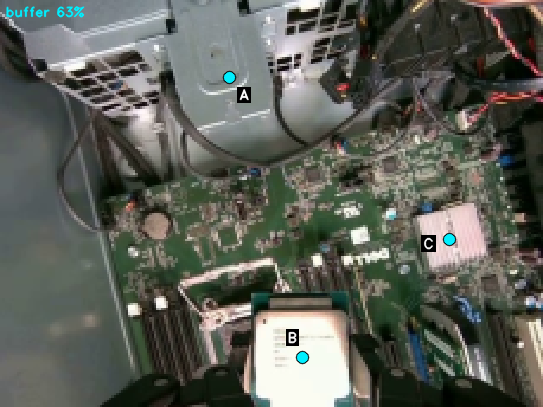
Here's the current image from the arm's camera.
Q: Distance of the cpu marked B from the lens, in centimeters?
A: 14.6
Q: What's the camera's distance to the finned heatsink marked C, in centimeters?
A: 24.2
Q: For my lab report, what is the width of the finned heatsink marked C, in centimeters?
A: 4.7
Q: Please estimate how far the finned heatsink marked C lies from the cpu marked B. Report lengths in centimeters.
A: 15.7
